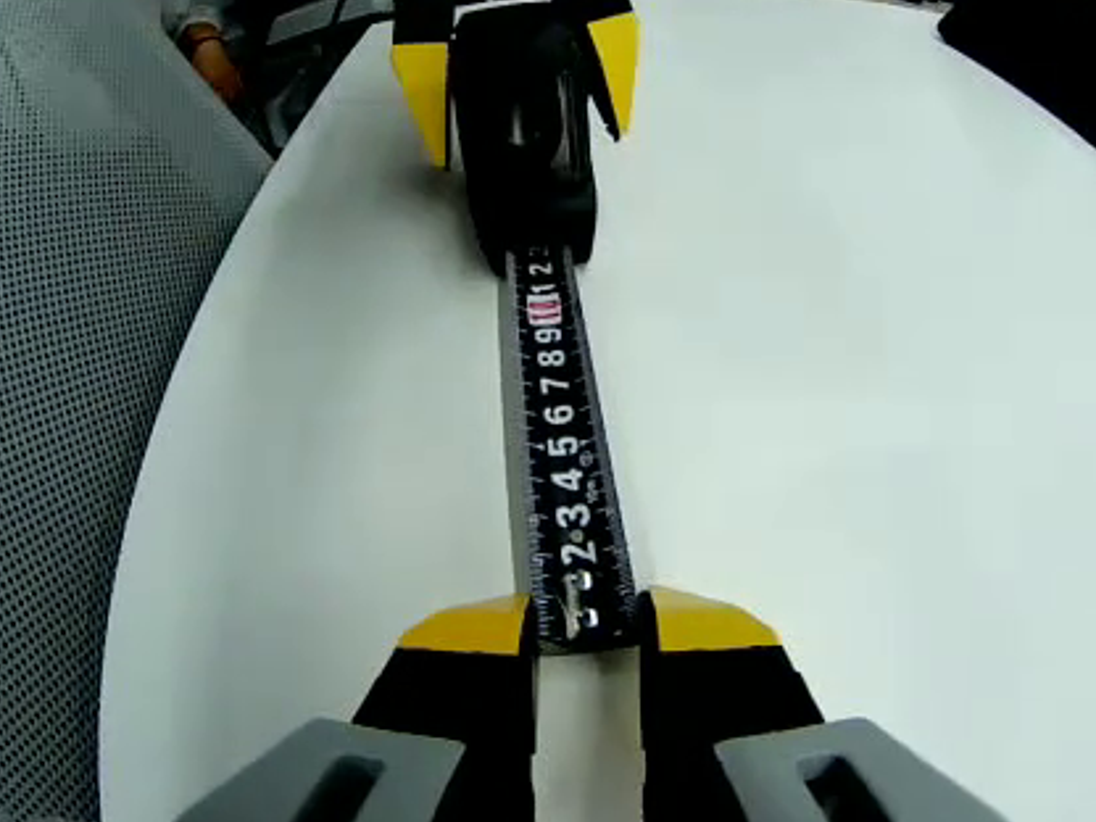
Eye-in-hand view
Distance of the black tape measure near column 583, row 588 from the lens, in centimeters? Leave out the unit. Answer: 11.7
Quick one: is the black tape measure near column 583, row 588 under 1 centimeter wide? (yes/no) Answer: no
